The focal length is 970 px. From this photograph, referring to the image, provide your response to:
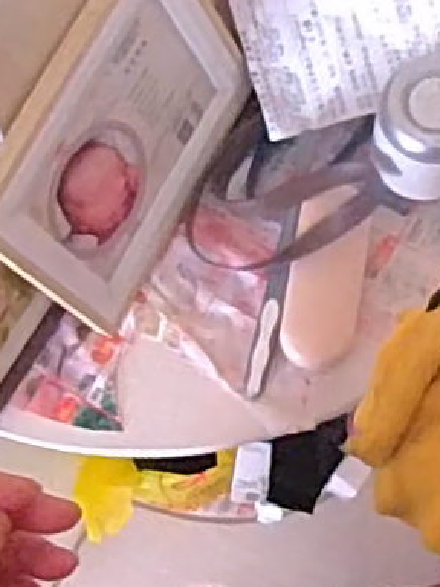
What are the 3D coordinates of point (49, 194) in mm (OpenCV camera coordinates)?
(-101, -58, 584)

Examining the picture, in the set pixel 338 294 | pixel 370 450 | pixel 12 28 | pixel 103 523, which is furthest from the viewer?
pixel 103 523

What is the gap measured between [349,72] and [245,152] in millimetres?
92

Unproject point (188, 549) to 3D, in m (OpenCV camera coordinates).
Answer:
(-0.039, 0.316, 1.181)

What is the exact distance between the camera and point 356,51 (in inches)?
26.96

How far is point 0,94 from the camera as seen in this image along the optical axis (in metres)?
0.54

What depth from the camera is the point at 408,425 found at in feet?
1.40

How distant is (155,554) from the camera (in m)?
1.17

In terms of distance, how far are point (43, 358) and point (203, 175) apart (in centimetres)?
17.1

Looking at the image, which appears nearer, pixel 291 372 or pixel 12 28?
pixel 12 28

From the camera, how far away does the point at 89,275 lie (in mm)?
620

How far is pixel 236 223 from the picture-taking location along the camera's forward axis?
2.271 ft

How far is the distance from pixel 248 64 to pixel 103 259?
0.567ft

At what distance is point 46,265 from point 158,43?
155 millimetres

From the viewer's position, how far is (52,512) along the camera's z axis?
35.0 cm

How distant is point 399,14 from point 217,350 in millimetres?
266

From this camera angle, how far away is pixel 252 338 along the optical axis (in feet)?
2.17

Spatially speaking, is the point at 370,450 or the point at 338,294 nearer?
the point at 370,450

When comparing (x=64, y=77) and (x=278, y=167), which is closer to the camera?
(x=64, y=77)

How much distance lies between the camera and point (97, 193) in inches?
24.27

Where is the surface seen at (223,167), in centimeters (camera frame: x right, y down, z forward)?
(0.3, -9.0, 69.7)

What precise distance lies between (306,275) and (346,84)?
142mm

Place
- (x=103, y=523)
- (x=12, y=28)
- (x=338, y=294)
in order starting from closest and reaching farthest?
(x=12, y=28) < (x=338, y=294) < (x=103, y=523)
